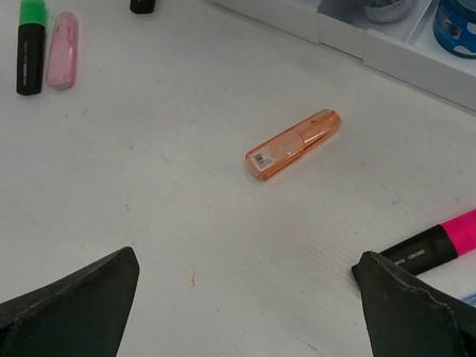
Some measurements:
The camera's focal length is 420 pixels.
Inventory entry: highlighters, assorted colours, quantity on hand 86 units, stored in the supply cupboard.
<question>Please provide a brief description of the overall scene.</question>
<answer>Several highlighters in different colours are spread out on a pale, slightly marked surface, with an orange one near the middle. Part of a white tray holding other items, including a round blue one, is visible at the top right. Two dark gripper fingers extend into view from the bottom corners.</answer>
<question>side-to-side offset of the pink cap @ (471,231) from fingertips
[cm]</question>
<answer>right: 15.3</answer>
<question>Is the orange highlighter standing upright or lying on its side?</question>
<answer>Lying on its side</answer>
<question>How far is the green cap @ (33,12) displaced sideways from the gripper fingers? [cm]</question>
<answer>left: 23.4</answer>
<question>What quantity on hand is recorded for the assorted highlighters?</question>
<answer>86 units</answer>
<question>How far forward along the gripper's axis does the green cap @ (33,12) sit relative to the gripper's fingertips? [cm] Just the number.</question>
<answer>34.4</answer>
